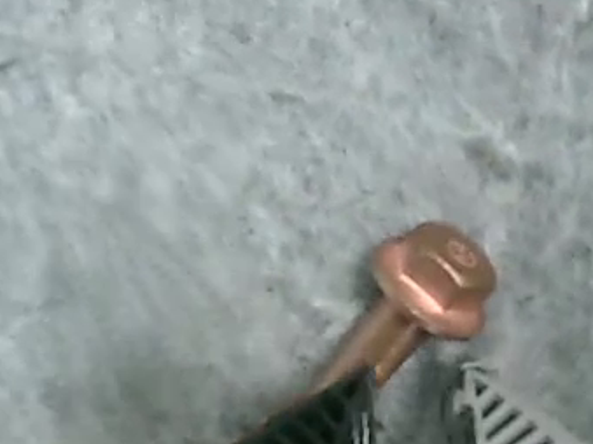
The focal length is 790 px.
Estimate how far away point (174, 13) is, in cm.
12.2
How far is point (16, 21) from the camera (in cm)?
12.8
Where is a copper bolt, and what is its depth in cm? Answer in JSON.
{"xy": [436, 277], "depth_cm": 11.3}
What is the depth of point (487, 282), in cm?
11.8
